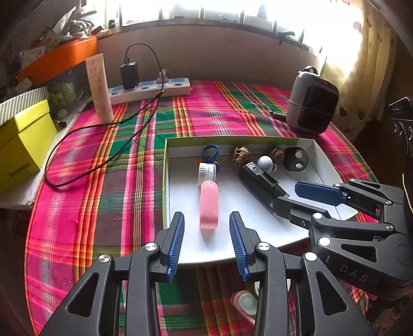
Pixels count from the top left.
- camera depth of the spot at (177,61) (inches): 16.8
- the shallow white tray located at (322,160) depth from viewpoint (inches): 8.1
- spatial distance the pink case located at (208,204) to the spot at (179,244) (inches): 2.3
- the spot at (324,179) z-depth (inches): 8.1
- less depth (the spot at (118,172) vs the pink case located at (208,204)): pink case located at (208,204)
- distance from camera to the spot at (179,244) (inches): 3.8
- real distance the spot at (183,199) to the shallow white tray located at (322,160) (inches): 8.7
